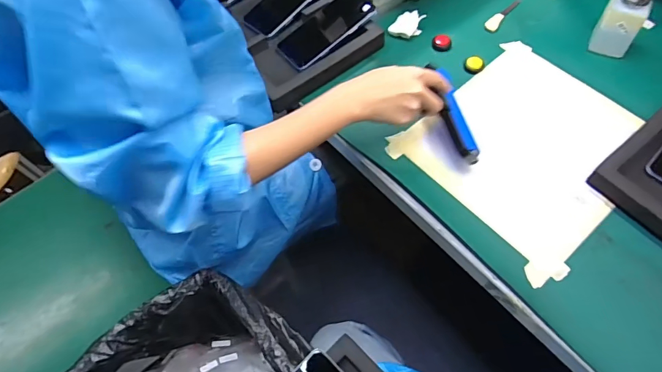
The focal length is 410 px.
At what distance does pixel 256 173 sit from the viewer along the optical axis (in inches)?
17.72

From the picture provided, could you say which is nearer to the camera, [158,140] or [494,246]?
[158,140]

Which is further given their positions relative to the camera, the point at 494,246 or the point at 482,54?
the point at 482,54

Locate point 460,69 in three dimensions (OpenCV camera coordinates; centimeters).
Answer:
(20.8, -18.7, 65.4)

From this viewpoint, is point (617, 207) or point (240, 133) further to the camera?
point (617, 207)

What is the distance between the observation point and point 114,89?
337 mm

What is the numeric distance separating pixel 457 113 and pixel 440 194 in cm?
11.2

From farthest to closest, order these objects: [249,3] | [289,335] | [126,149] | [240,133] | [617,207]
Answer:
[249,3] > [289,335] > [617,207] > [240,133] > [126,149]

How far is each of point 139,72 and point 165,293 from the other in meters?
0.382

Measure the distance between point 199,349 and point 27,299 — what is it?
31.4 centimetres

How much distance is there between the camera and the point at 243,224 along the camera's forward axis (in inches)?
25.88

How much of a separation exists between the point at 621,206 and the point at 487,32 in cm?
36.5

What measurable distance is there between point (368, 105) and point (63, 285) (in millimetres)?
644

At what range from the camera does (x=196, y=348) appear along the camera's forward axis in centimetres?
72.8

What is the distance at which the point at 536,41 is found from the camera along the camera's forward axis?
72.7 centimetres

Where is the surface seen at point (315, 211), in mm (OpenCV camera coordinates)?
(-28, 47, 748)

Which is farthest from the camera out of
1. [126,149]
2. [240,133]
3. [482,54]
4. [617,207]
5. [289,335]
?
[482,54]

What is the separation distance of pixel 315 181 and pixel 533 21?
0.483 m

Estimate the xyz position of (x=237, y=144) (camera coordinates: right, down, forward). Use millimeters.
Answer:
(-97, -43, 437)

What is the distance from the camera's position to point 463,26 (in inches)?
27.99

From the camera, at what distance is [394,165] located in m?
0.563

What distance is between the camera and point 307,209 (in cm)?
73.1

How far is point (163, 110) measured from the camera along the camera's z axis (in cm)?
36.0
